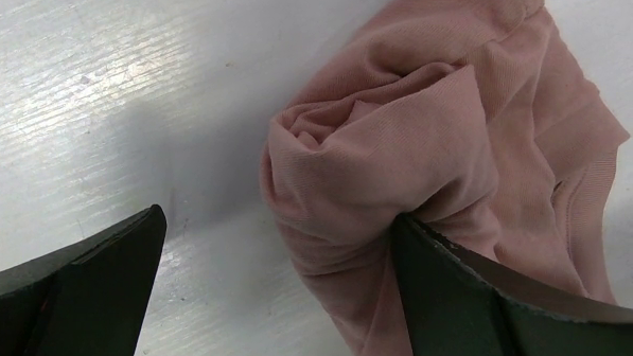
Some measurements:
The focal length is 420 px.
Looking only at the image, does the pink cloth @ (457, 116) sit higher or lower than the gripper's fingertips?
Higher
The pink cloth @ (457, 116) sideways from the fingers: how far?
Right by 2.2 inches
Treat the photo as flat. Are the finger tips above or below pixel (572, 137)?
Below
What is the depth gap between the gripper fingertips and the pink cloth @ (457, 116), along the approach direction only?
0.5 inches
